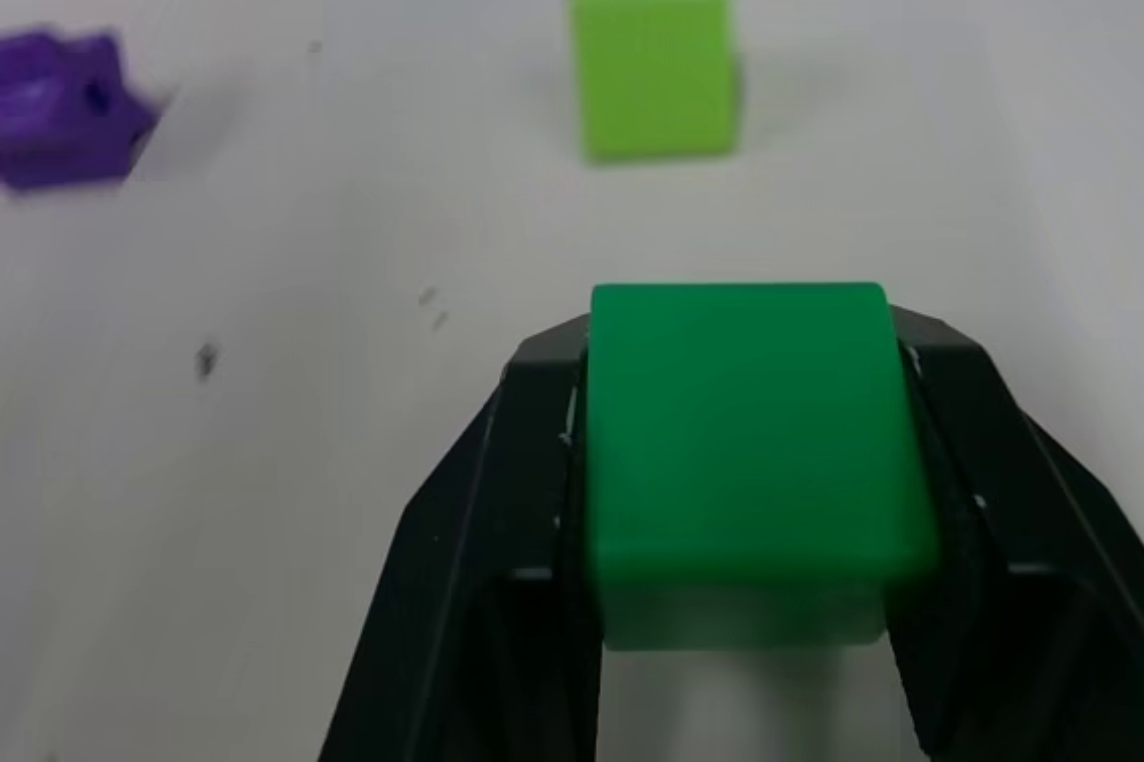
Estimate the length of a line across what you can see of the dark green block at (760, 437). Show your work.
True size ≈ 3.5 cm
Opposite edges: (758, 282), (764, 647)
Size in pixels = √((764 − 758)² + (647 − 282)²) = 365 px
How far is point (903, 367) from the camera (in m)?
0.073
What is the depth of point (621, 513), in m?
0.065
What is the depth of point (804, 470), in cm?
6.6
